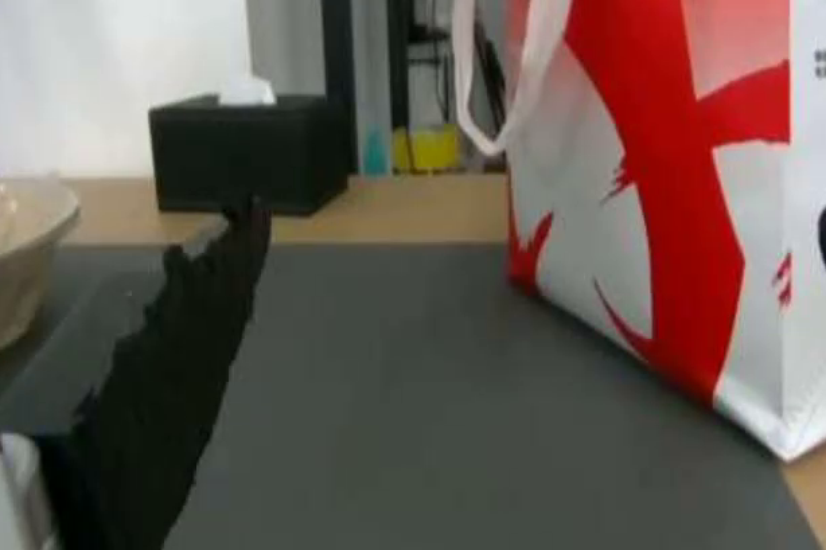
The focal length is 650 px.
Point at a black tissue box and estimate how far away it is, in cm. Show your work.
Position in the image: (219, 155)
Endpoints: (152, 153), (347, 156)
Size in the image = sqrt((347 - 152)^2 + (156 - 153)^2) = 195 px
True size: about 22.8 cm
Distance from the camera = focal length * true size / size in the image = 650 * 22.8 / 195 = 76.0 cm
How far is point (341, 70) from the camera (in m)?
1.032
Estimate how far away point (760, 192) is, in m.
0.337
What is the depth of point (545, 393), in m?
0.427
